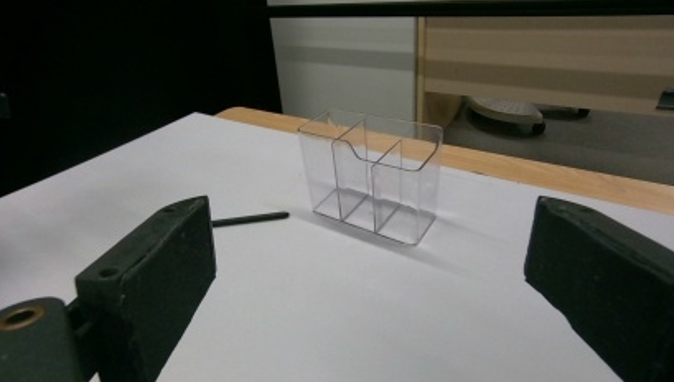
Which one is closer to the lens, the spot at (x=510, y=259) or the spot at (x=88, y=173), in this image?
The spot at (x=510, y=259).
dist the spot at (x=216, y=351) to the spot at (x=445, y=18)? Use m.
Approx. 1.413 meters.
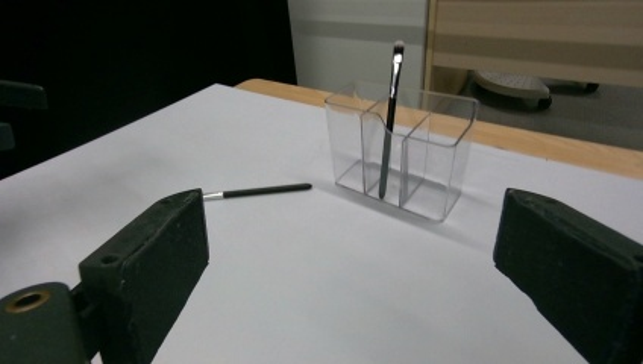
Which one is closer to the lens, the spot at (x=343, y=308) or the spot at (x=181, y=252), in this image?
The spot at (x=181, y=252).
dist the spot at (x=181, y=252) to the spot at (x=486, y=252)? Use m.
Approx. 0.270 meters.
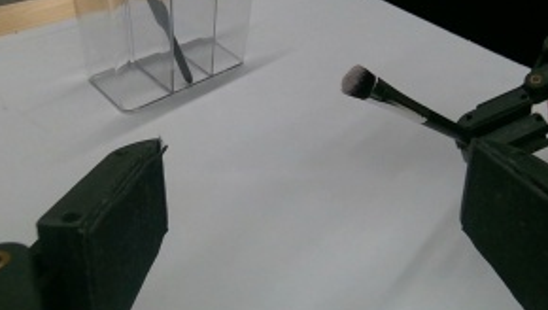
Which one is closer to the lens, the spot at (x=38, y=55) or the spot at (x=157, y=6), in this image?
The spot at (x=157, y=6).
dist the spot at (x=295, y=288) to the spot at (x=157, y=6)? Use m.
Approx. 0.199 meters.
